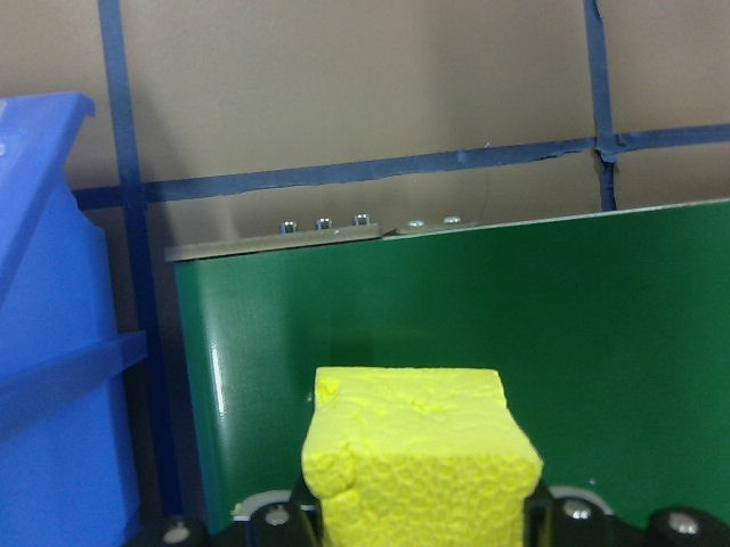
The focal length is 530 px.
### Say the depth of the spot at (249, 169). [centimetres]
26.0

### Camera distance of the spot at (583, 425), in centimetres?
20.6

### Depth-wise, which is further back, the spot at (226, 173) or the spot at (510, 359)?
spot at (226, 173)

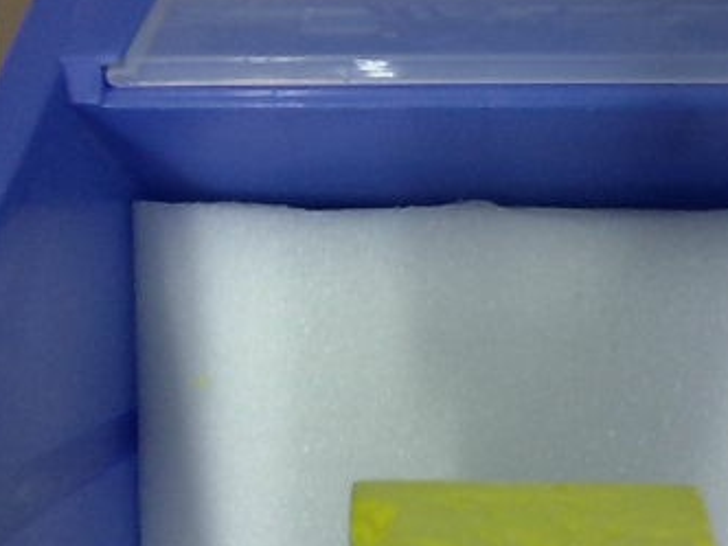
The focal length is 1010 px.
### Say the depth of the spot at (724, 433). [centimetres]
24.8

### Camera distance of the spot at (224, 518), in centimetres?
26.1

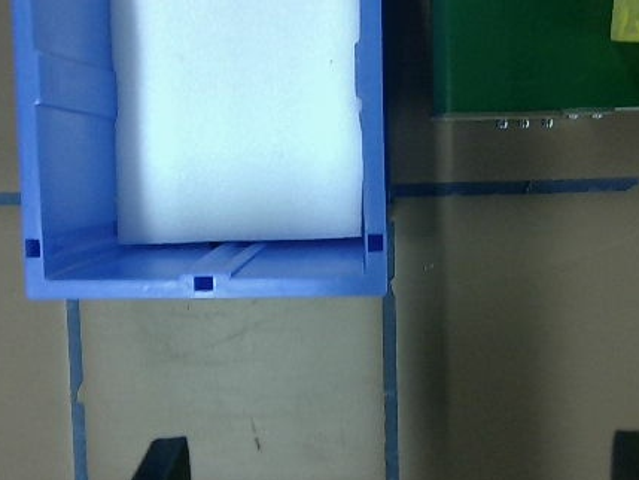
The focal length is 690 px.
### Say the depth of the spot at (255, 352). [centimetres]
53.4

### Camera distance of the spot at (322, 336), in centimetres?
52.8

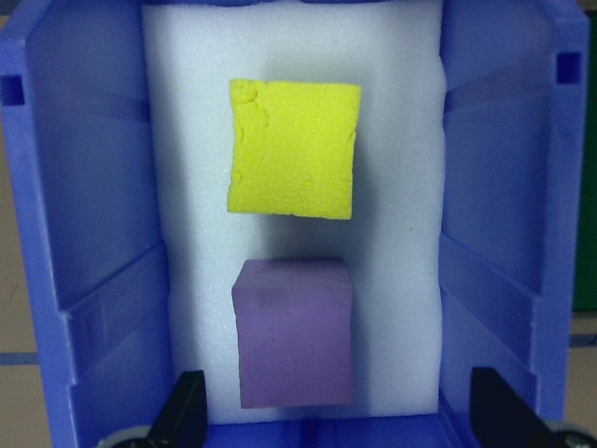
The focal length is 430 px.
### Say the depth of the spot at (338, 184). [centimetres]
19.7

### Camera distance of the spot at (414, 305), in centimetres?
26.7

